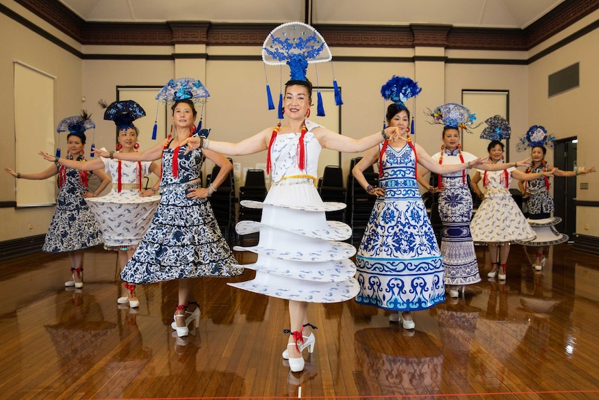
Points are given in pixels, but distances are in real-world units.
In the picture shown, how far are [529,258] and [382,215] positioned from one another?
4.52 meters

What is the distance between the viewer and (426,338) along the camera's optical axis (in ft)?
10.1

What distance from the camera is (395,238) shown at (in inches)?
124

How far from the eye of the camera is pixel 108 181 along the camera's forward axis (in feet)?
15.2

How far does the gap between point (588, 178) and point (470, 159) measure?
15.3ft

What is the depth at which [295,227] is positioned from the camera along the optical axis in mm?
2518

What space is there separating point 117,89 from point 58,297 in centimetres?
597

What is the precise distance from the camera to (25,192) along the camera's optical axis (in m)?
7.19

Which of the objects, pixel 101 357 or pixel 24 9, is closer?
pixel 101 357

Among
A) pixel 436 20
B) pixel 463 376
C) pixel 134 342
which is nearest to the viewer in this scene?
pixel 463 376

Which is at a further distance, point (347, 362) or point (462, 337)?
point (462, 337)

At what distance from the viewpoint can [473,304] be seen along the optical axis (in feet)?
13.2

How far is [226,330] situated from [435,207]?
5.46 metres

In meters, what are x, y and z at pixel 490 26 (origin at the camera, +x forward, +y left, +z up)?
(9.21, -3.80, 3.46)

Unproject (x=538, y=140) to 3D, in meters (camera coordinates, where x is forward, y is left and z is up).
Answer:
(5.77, -2.99, 0.74)

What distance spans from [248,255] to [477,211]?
3.26 meters

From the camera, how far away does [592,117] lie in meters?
7.35

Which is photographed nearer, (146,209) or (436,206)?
(146,209)

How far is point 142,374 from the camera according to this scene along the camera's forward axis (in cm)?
244

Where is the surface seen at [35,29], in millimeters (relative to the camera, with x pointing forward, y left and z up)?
(7410, 4230, 2731)

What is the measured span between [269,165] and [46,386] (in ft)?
5.31

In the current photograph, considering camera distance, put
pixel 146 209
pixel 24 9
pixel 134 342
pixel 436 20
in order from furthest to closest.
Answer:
pixel 436 20
pixel 24 9
pixel 146 209
pixel 134 342

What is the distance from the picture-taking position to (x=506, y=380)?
93.1 inches
